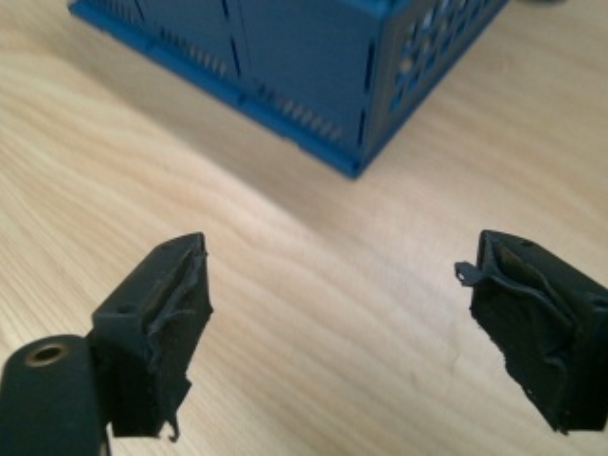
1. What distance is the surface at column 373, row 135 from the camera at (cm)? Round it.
approximately 21 cm
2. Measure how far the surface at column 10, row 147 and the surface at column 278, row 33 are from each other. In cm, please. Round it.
approximately 18 cm
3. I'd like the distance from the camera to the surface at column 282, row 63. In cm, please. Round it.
approximately 21 cm
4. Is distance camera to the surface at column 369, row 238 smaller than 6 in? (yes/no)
no
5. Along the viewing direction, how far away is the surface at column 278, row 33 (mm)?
approximately 190 mm
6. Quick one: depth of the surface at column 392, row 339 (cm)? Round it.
approximately 19 cm
